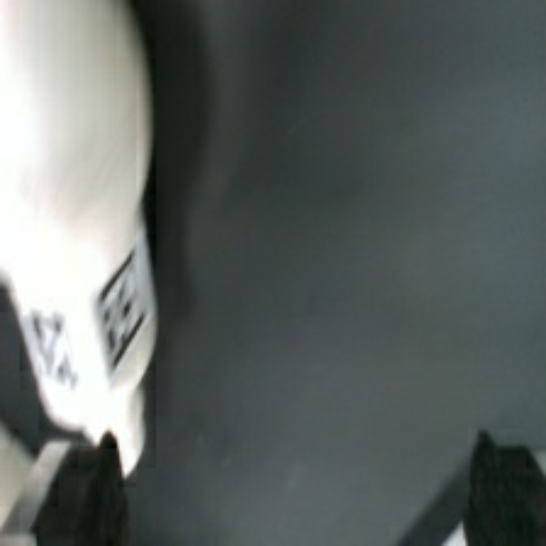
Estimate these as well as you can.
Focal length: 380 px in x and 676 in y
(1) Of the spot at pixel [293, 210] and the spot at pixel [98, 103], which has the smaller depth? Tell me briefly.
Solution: Looks like the spot at pixel [98, 103].
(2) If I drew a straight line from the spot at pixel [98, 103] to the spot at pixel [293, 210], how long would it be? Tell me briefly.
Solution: Roughly 7.8cm in a straight line.
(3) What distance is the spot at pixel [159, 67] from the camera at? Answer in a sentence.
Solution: I'd estimate 15.1cm.
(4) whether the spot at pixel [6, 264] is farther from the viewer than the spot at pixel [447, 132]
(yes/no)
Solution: No
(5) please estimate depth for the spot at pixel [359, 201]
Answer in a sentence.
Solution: That's 16.2cm.
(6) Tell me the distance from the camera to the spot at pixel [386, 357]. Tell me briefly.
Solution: 18.1cm, roughly.
